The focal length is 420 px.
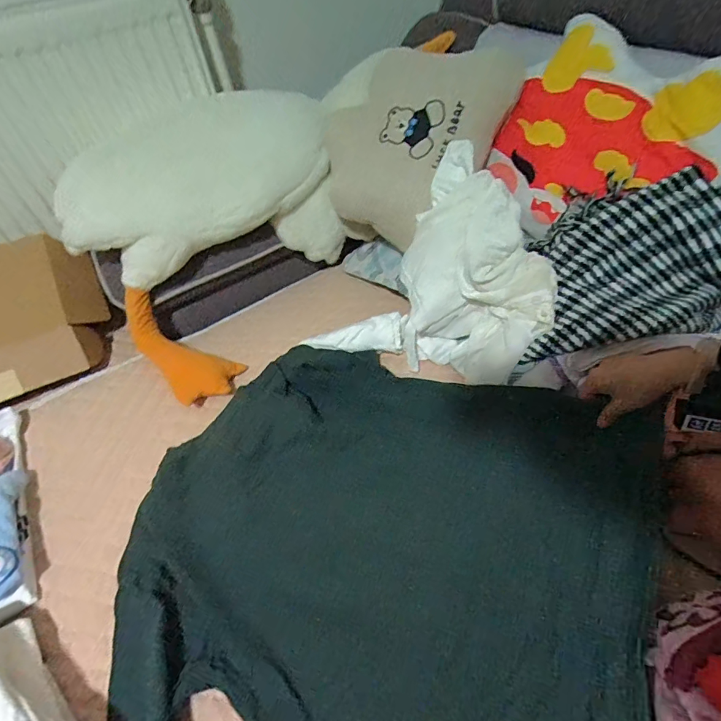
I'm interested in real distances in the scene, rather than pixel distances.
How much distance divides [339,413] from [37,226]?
78.0 centimetres

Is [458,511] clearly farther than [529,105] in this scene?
No

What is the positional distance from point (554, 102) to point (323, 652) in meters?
0.79

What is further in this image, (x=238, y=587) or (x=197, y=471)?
(x=197, y=471)

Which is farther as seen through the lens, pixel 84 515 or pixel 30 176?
pixel 30 176

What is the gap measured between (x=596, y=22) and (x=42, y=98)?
930mm

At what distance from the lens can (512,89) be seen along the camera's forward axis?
72.8 centimetres

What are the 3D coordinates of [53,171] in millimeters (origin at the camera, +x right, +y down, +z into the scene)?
(-616, -379, 845)

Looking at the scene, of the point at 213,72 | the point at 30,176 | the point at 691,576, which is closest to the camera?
the point at 691,576

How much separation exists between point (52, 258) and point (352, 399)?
0.65m

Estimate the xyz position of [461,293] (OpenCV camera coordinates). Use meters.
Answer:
(0.149, -0.098, 0.623)

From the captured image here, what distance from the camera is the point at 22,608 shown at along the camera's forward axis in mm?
510

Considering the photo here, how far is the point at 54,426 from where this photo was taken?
27.36 inches

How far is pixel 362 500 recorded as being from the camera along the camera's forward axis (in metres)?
0.59

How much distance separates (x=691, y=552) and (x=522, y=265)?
16.02 inches

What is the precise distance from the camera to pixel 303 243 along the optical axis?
866 mm

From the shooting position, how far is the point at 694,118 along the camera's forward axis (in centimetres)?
50.9

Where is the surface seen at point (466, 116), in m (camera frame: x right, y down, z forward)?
(0.205, -0.474, 0.817)

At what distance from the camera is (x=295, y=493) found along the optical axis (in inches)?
23.58

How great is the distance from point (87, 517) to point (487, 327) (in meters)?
0.63

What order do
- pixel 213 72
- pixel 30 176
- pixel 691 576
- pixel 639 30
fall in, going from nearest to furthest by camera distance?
pixel 691 576, pixel 639 30, pixel 30 176, pixel 213 72

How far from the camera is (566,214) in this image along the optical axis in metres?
0.62

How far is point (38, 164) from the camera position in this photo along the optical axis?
0.82 meters
